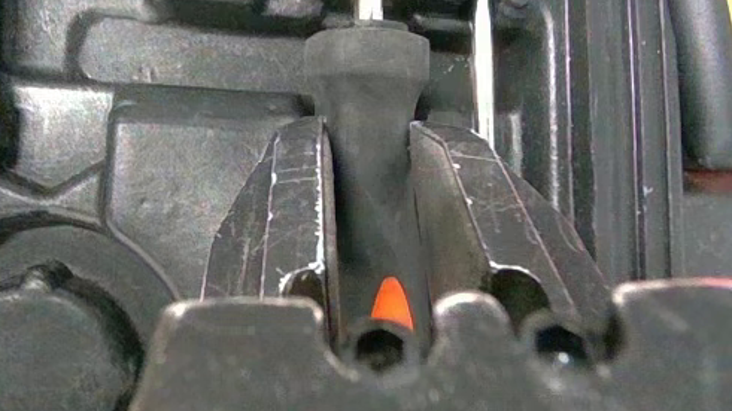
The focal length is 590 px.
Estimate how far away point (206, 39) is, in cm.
12.2
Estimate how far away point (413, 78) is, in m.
0.102
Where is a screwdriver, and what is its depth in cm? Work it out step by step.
Pixel: (367, 67)
Edge pixels: (304, 60), (428, 59)
Apparent size = √((428 − 304)² + (60 − 59)²) = 124 px
Physical size ≈ 2.2 cm
Distance from the camera = focal length × physical size ÷ apparent size = 590 × 2.2 ÷ 124 = 10.5 cm
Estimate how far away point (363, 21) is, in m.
0.104
